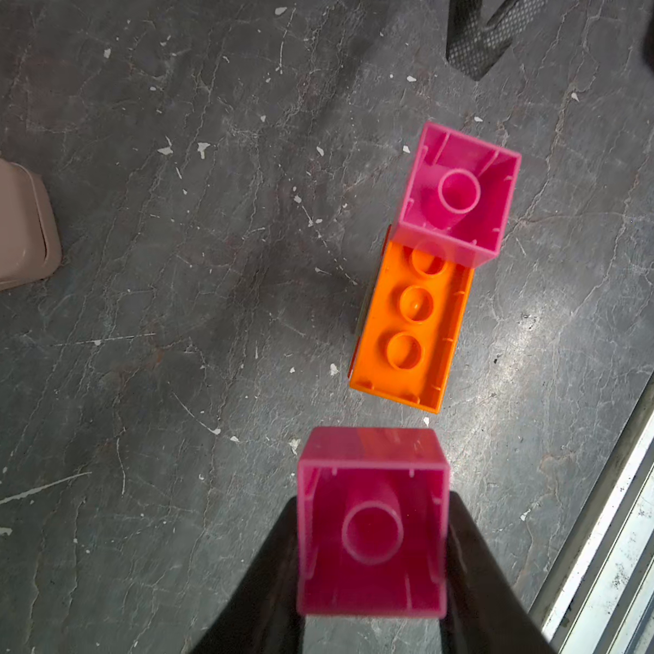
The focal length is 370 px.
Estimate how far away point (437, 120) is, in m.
0.266
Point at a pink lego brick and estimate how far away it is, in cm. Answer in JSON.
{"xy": [371, 475], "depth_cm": 7.8}
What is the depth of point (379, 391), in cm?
12.6
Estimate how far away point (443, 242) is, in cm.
11.2
